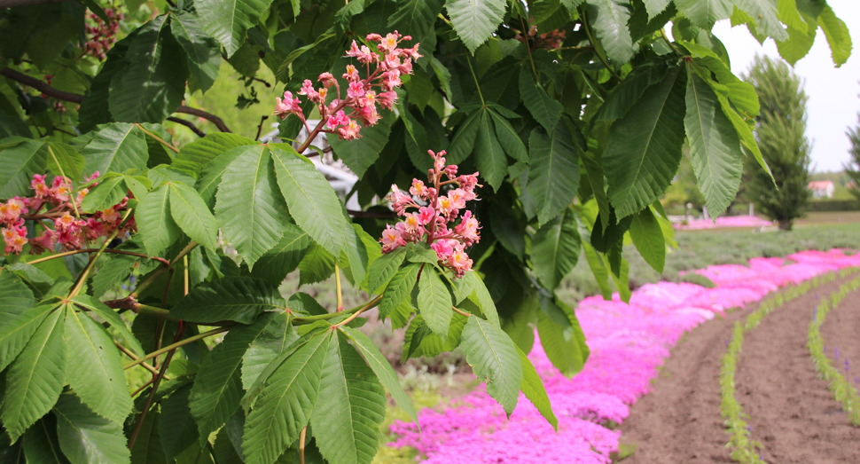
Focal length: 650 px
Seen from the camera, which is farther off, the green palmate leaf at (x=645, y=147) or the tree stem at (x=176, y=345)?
the green palmate leaf
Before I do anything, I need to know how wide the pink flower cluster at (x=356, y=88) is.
6.5 centimetres
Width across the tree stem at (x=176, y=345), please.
0.4 centimetres
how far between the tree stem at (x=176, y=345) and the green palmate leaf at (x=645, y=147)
49.4 centimetres
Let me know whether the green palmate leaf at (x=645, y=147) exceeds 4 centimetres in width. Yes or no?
yes
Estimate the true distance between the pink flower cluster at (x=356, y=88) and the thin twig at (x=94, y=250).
27.1 centimetres
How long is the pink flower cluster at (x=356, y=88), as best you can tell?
13.7 centimetres
